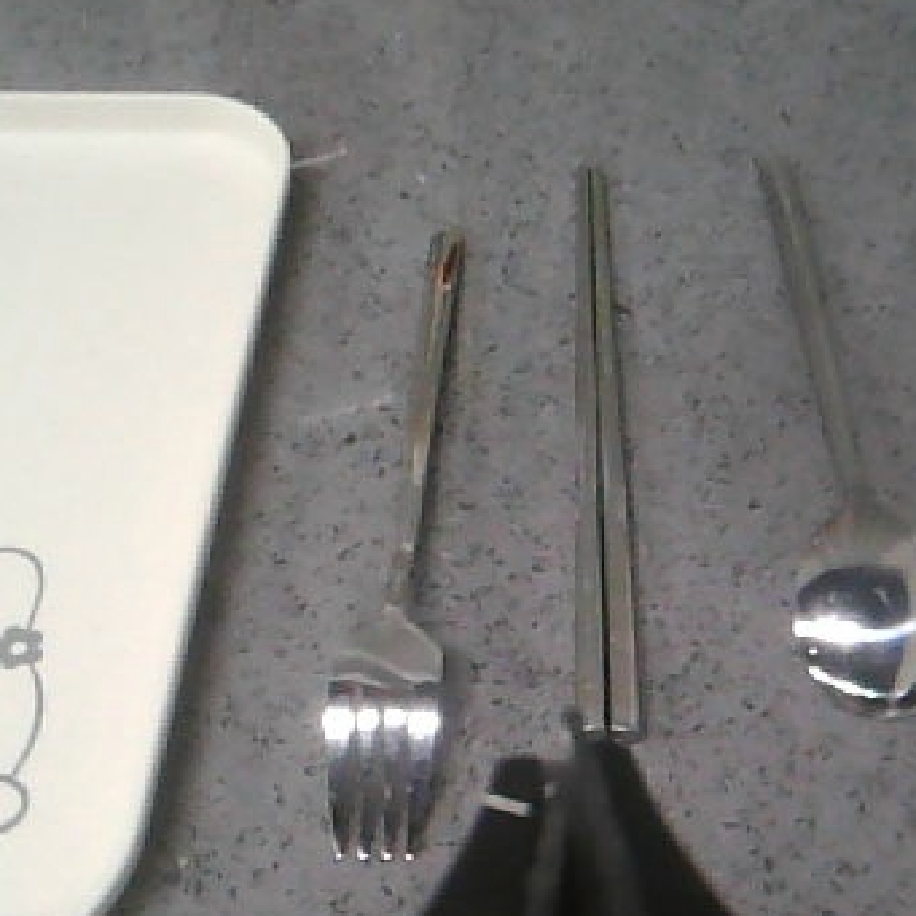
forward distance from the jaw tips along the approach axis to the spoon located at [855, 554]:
189 mm
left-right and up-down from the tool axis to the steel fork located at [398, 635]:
38 mm left / 65 mm down
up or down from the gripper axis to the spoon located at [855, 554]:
down
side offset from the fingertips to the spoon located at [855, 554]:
68 mm right
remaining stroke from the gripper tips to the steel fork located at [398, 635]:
172 mm
